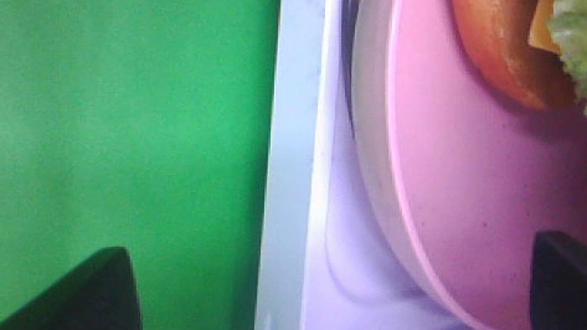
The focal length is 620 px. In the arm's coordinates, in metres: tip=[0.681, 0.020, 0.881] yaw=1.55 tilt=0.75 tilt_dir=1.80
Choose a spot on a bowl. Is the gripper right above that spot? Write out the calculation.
Bowl: pixel (488, 180)
Going straight down, the gripper lands at: (77, 163)
Gap right in the image ≈ 0.147 m
Gap up in the image ≈ -0.021 m
Image right, in the arm's axes = (cos(yaw), sin(yaw)) = (cos(1.55), sin(1.55)) = (0.021, 1.000)
Image up, in the arm's axes = (-sin(yaw), cos(yaw)) = (-1.000, 0.021)
Move = gap right * image right + gap up * image up = 0.147 * (0.021, 1.000) + (-0.021) * (-1.000, 0.021) = (0.024, 0.147) m
Target = tip + move = (0.681, 0.020) + (0.024, 0.147) = (0.705, 0.167) m
Length of the move = sqrt(0.024^2 + 0.147^2) = 0.149 m
Lined up (within 0.02 m)? 0.149 >= 0.02, so no
